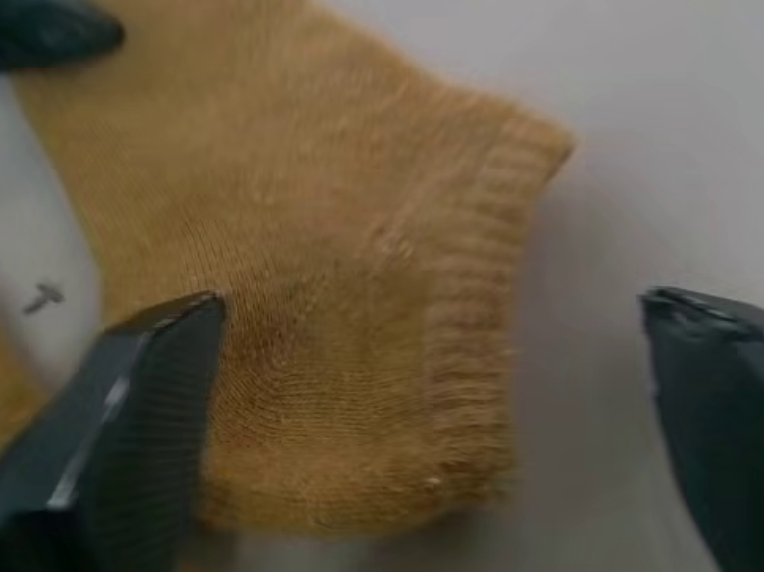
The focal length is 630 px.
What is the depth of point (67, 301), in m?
0.135
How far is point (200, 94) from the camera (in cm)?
13.5
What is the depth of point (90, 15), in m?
0.158
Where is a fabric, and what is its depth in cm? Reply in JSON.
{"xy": [258, 157], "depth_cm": 12.4}
